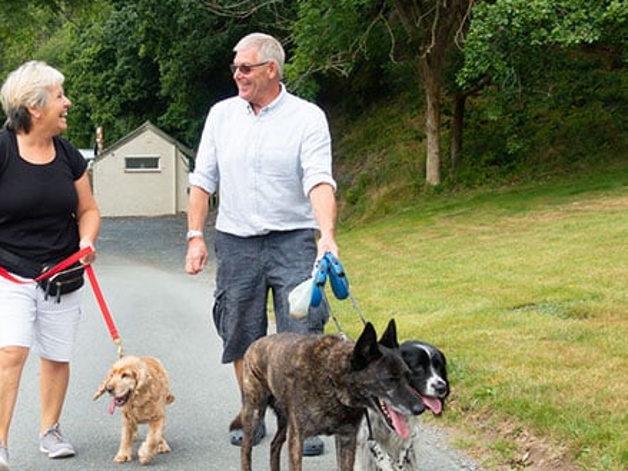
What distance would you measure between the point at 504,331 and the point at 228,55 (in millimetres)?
36036

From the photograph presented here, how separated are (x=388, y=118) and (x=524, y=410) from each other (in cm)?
3383

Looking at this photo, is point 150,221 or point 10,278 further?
point 150,221

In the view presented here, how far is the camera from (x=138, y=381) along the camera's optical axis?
18.5 feet

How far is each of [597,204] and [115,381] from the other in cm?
1806

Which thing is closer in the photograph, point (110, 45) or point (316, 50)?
point (316, 50)

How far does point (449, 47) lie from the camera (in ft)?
105

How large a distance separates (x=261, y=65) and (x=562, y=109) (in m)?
27.4

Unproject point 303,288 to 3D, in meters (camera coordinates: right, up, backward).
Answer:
(-0.05, -0.28, -4.80)

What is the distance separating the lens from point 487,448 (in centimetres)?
594

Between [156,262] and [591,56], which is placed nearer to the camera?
[156,262]

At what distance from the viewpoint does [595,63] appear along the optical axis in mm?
33092

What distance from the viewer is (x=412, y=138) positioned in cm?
3571

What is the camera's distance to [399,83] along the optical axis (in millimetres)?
41444

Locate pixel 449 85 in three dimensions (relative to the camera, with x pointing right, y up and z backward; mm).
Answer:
(4879, 5396, -33016)

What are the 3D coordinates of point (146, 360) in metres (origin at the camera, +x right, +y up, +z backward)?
(-1.13, -0.84, -6.06)

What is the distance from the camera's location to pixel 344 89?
44.7 metres

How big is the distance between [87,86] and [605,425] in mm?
57213

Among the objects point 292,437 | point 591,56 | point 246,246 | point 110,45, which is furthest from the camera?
point 110,45

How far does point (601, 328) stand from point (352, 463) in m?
4.90

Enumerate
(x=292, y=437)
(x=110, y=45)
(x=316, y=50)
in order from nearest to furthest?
(x=292, y=437), (x=316, y=50), (x=110, y=45)

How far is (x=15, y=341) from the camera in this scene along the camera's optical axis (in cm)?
532

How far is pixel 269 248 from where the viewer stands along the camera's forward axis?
5.52 m
